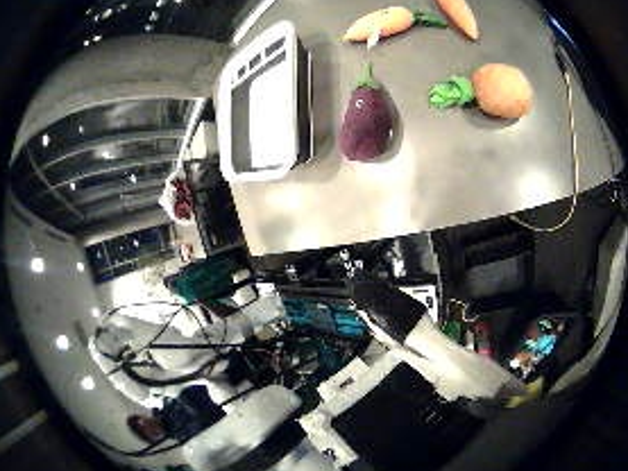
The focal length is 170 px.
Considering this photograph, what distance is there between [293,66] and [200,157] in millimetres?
2217

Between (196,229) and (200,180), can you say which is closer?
(196,229)

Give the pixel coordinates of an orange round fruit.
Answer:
[502, 91]

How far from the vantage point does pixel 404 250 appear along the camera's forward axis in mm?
644

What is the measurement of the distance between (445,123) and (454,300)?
1.034 metres

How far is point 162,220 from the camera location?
4501 mm

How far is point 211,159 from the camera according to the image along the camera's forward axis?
1510 mm

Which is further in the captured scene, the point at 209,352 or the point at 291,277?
the point at 291,277

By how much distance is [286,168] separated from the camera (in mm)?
307

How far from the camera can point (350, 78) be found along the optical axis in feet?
0.908

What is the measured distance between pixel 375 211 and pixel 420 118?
0.669 ft

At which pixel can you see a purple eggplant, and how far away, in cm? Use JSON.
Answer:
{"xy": [366, 123], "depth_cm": 22.7}

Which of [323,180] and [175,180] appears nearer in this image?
[323,180]

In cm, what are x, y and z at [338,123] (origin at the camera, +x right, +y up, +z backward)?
(5.5, 24.9, -33.2)

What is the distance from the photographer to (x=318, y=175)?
409 mm

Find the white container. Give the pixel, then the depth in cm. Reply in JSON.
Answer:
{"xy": [266, 103], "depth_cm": 41.2}

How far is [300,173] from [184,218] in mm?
1644

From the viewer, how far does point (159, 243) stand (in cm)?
473.7

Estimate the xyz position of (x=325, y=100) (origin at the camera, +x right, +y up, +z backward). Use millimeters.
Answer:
(26, 316, -331)

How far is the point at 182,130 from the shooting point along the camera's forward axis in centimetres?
223.0

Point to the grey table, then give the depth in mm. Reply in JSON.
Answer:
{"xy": [454, 182], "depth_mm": 232}
